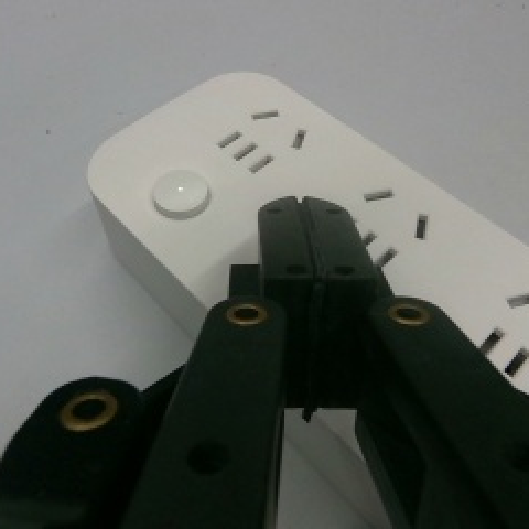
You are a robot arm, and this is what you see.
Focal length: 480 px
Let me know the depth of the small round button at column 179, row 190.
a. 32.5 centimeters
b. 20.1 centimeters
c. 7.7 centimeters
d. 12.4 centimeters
d
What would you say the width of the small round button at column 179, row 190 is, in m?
0.014 meters
